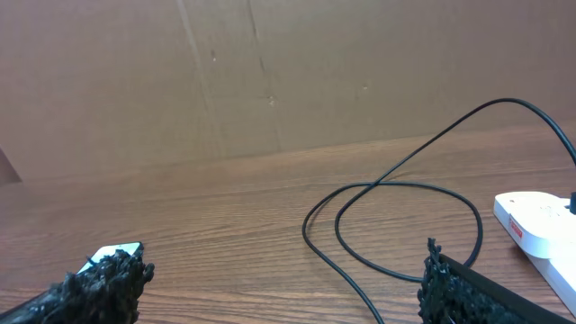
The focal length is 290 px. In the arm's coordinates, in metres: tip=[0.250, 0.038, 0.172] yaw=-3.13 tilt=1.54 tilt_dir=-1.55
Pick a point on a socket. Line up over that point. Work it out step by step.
Socket: pixel (535, 220)
Where the gripper would land: below the picture
Gap right in the picture ≈ 0.204 m
Gap up in the picture ≈ 0.145 m
Picture right, in the arm's axes = (cos(yaw), sin(yaw)) = (cos(-3.13), sin(-3.13)) = (-1.000, -0.012)
Picture up, in the arm's axes = (-sin(yaw), cos(yaw)) = (0.012, -1.000)
Move = gap right × picture right + gap up × picture up = 0.204 × (-1.000, -0.012) + 0.145 × (0.012, -1.000) = (-0.202, -0.147) m
New position = tip + move = (0.250, 0.038) + (-0.202, -0.147) = (0.048, -0.109) m
Distance to move = √((-0.202)² + (-0.147)²) = 0.250 m
Lined up before the move (within 0.02 m)? 0.250 ≥ 0.02, so no
